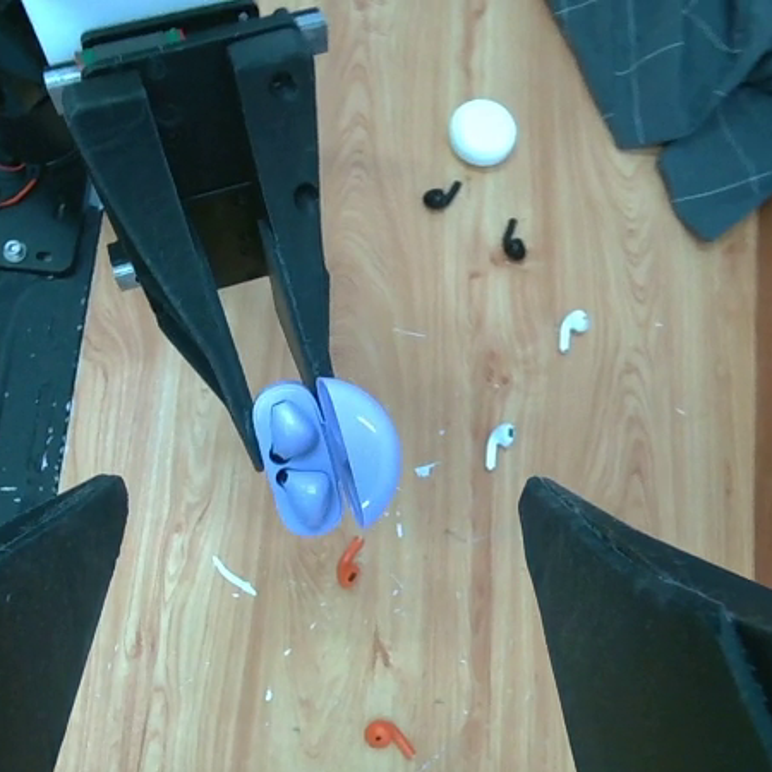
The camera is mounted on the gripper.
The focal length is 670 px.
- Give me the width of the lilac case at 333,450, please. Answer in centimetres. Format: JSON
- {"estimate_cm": 4.2}
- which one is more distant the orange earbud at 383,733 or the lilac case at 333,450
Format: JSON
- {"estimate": "orange earbud"}
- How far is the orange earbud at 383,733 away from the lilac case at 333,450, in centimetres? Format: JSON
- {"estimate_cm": 25.8}
